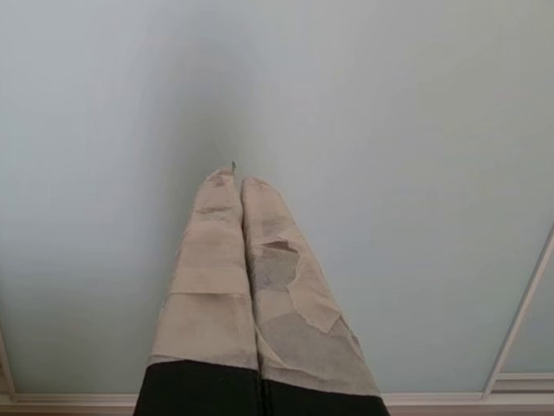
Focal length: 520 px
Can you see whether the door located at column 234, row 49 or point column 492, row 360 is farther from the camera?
Point column 492, row 360
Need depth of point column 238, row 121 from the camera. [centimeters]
~61.4 cm
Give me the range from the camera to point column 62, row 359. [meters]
~0.761 m
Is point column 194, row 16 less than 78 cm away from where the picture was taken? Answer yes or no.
Yes
